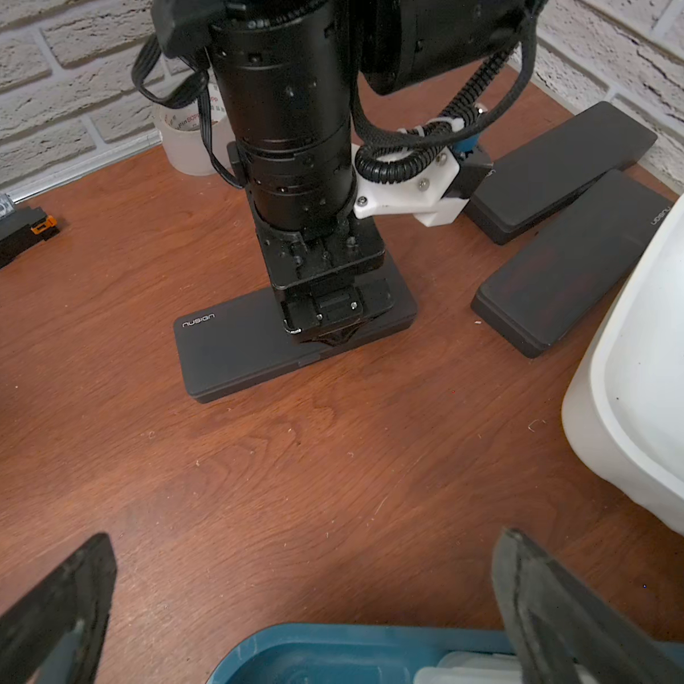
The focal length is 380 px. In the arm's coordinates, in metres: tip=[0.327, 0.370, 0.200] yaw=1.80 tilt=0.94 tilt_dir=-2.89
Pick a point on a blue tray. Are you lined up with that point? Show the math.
Blue tray: at (344, 642)
Going straight down, the gripper lands at: (319, 552)
Gap right in the picture ~ 0.012 m
Gap up in the picture ~ -0.035 m
Picture right, in the arm's axes = (cos(yaw), sin(yaw)) = (cos(1.80), sin(1.80)) = (-0.227, 0.974)
Picture up, in the arm's axes = (-sin(yaw), cos(yaw)) = (-0.974, -0.227)
Move = gap right * picture right + gap up * picture up = 0.012 * (-0.227, 0.974) + (-0.035) * (-0.974, -0.227) = (0.031, 0.020) m
New position = tip + move = (0.327, 0.370) + (0.031, 0.020) = (0.358, 0.390) m
Length of the move = sqrt(0.031**2 + 0.020**2) = 0.037 m
Lined up (within 0.02 m)? 0.037 >= 0.02, so no
